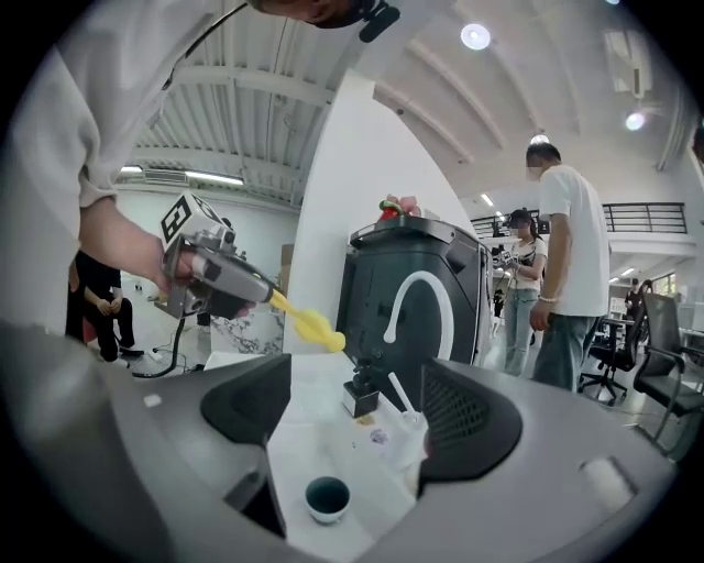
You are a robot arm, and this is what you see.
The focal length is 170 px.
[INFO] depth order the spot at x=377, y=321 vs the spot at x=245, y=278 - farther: The spot at x=377, y=321.
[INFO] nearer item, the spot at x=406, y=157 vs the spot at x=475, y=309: The spot at x=475, y=309.
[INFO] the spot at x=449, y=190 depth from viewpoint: 2560 millimetres.
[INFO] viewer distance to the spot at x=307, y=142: 1974 millimetres.
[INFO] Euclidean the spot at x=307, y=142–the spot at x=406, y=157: 1438 millimetres.
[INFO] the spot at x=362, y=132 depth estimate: 850 millimetres.
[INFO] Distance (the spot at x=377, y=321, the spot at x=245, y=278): 517 millimetres.
